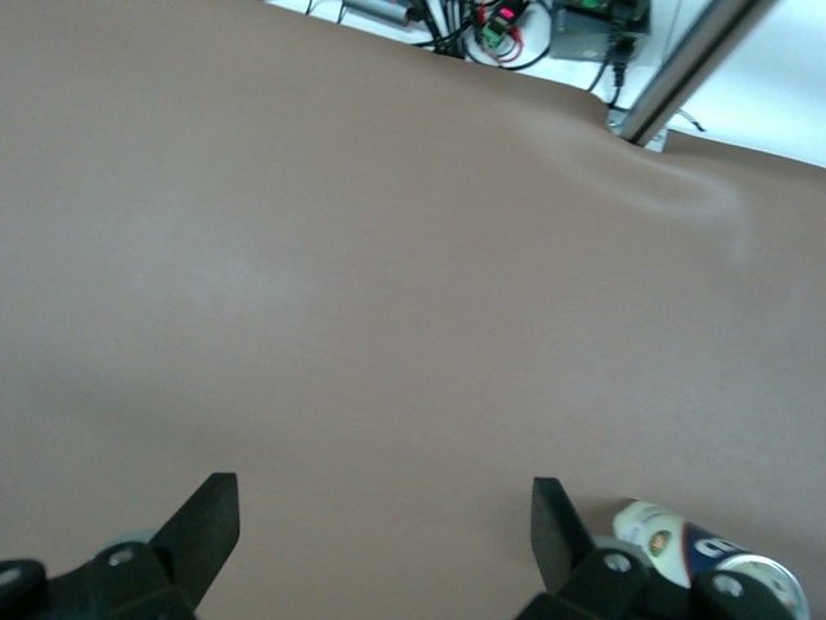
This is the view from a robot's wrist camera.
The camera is 625 mm above the tabletop.
